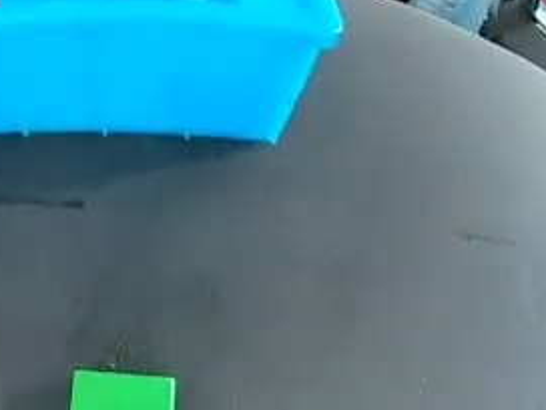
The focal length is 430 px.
**Distance between the desk seen at (422, 300) and the blue plastic box seen at (51, 99) please
(in metres)**
0.167 m

**the blue plastic box seen at (51, 99) further than 0.3 m from cam
Return a boolean.**
false

**Give me the range from the camera to the desk seen at (422, 300). (in metres)**
0.171 m

